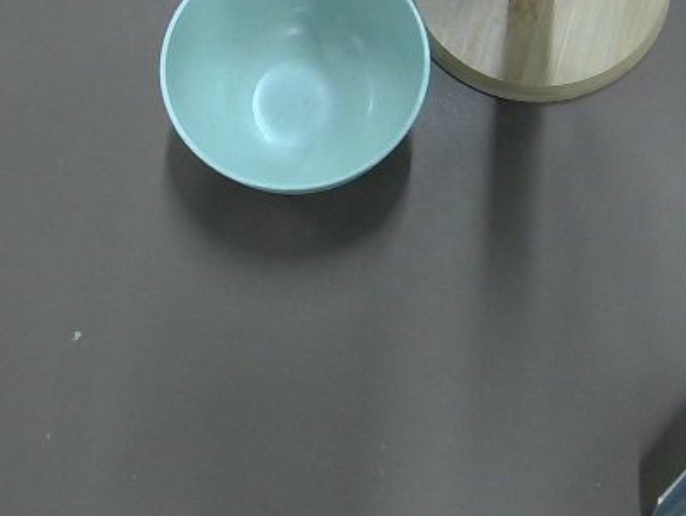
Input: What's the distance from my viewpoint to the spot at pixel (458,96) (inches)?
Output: 17.2 inches
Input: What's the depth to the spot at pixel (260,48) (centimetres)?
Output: 42.4 centimetres
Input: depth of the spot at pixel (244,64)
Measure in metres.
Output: 0.422 metres
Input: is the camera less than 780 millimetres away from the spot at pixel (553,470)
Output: Yes
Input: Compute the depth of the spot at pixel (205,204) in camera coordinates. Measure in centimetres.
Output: 42.7 centimetres
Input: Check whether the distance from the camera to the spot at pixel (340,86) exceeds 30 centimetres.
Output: Yes
